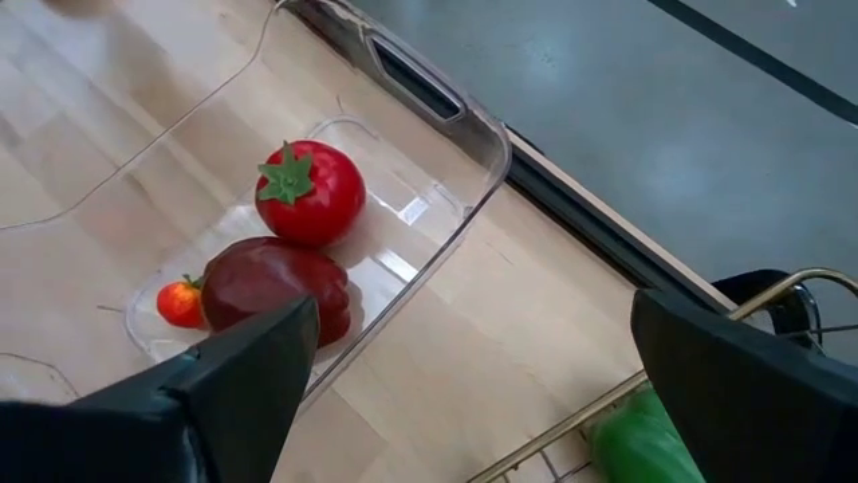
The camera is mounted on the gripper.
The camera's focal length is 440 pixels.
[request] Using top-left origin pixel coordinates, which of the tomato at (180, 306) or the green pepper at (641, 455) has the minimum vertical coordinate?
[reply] the tomato
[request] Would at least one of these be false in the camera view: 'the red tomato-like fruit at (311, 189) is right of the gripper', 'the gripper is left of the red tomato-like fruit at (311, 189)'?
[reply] yes
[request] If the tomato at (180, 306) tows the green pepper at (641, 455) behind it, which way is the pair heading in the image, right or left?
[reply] left
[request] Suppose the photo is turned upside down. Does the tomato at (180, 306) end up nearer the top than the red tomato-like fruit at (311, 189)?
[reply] yes
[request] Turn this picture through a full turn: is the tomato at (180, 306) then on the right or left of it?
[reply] left
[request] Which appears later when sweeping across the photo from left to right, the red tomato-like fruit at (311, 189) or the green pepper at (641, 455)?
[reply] the green pepper
